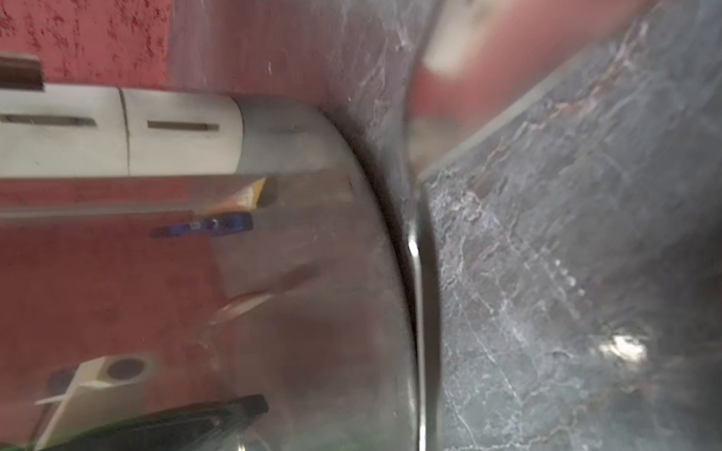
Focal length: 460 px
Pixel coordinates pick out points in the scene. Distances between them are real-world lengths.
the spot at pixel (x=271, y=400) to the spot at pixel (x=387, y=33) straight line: 132 millimetres.
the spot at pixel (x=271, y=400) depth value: 145 millimetres.
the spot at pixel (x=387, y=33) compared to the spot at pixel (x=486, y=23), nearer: The spot at pixel (x=486, y=23).
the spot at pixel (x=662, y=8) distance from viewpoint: 91 millimetres.
